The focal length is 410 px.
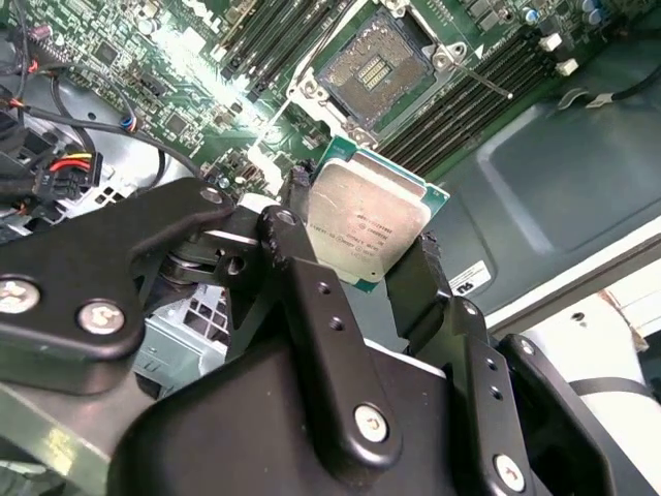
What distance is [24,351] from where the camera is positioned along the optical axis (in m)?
0.054

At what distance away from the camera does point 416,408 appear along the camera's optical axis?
0.080 meters

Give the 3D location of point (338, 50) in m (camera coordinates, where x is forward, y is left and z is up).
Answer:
(0.255, -0.006, 0.123)

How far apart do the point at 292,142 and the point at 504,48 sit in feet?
0.491

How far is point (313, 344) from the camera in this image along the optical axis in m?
0.072

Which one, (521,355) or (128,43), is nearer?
(521,355)

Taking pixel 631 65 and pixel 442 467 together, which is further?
pixel 631 65

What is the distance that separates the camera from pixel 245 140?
0.294 meters

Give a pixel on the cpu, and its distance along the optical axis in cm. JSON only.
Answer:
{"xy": [367, 222], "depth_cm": 14.5}

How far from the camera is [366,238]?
0.488ft

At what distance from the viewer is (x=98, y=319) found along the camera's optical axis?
0.061 metres

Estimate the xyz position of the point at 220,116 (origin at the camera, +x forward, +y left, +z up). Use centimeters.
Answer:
(28.3, 7.6, 9.0)

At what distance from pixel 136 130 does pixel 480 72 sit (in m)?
0.236

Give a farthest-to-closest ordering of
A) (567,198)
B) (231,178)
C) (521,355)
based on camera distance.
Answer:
(231,178) > (567,198) > (521,355)

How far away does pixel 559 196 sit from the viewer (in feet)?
0.706

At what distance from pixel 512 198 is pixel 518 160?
0.116 feet

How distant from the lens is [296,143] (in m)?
0.294

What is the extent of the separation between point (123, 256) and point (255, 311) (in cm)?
3.6
